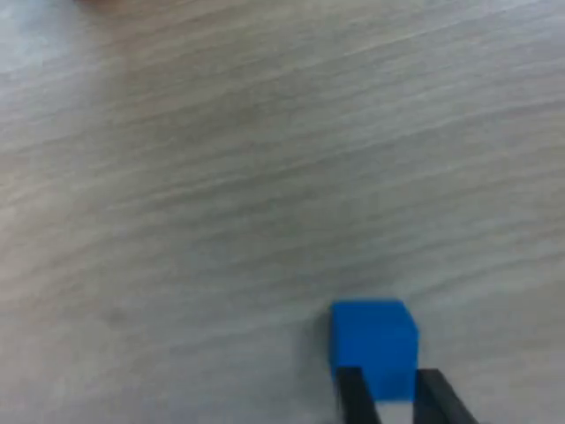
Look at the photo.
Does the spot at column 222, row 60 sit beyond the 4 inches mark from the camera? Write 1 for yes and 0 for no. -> 1
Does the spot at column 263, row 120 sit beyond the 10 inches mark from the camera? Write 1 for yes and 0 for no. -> 0
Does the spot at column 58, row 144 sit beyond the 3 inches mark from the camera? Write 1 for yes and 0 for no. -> 1
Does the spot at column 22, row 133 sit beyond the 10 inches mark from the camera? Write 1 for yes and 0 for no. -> 0
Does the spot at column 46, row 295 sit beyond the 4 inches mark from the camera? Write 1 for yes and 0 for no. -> 1
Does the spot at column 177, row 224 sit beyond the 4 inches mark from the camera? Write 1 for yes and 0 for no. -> 1
